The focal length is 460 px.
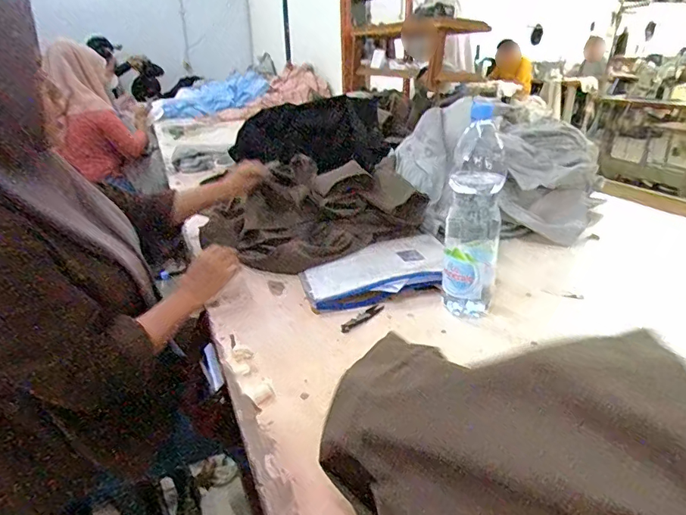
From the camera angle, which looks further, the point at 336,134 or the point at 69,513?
the point at 336,134

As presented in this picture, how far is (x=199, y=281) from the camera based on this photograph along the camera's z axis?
80.3 cm

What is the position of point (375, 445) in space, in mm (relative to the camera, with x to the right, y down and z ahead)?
(26, 146, 355)

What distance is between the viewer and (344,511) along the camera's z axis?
44.8cm

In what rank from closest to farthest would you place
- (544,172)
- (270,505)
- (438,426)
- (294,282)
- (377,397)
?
1. (438,426)
2. (377,397)
3. (270,505)
4. (294,282)
5. (544,172)

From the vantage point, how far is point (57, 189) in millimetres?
699

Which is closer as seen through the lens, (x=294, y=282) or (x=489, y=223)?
(x=489, y=223)

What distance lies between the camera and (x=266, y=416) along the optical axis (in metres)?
0.58

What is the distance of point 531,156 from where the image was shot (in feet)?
3.37

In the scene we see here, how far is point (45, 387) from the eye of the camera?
92.0 centimetres

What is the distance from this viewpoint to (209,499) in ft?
4.27

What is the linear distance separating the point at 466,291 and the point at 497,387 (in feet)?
1.52

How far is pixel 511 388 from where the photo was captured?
0.28 meters

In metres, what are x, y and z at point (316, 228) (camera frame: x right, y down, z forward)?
(-0.057, -0.064, 1.005)

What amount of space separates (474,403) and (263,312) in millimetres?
560

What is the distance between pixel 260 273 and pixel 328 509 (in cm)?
52.5

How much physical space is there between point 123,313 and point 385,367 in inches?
21.96

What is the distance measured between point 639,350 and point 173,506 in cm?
126.7

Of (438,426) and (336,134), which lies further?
(336,134)

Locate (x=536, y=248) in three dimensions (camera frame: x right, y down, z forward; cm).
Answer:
(42.9, -2.1, 101.4)

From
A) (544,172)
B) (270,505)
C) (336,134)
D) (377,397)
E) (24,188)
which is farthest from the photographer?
(336,134)

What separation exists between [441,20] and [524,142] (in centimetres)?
130.0

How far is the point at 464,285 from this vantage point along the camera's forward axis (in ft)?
2.43
